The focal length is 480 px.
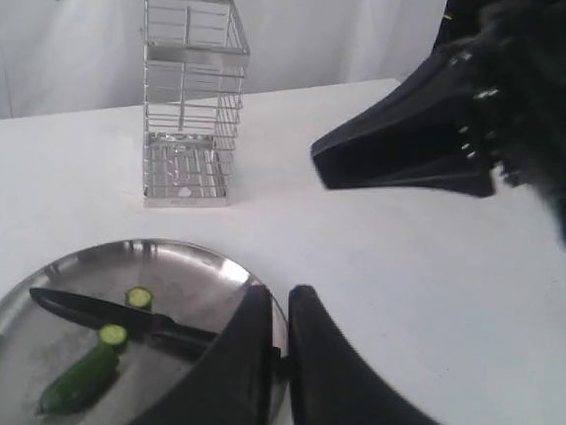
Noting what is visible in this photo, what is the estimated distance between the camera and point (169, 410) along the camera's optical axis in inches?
2.70

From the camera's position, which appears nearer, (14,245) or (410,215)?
(14,245)

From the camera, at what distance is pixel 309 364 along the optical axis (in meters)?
0.08

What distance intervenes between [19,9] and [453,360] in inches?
26.76

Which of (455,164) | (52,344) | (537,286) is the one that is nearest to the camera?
(455,164)

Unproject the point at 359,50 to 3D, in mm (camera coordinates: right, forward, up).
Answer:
(157, 995, 333)

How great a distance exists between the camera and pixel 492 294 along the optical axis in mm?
566

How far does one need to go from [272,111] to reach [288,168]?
18.0 cm

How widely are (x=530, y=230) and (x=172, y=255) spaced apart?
490 millimetres

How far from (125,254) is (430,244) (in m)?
0.37

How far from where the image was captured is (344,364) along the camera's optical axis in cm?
8.2

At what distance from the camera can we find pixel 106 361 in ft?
1.29

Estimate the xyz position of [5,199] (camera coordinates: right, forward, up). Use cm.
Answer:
(-31.4, 54.9, 1.5)

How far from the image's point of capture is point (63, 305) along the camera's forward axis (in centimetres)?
44.1

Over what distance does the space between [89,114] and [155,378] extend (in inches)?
18.30

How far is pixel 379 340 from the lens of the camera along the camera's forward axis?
48.1cm

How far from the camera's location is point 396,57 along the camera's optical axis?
3.463 ft

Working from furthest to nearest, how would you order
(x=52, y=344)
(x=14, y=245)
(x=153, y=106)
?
(x=153, y=106) > (x=14, y=245) > (x=52, y=344)

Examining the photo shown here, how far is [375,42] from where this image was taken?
100.2cm

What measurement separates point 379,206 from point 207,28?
0.34m

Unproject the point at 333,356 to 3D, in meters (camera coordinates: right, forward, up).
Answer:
(0.009, 0.084, -0.024)

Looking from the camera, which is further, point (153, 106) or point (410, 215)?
point (153, 106)
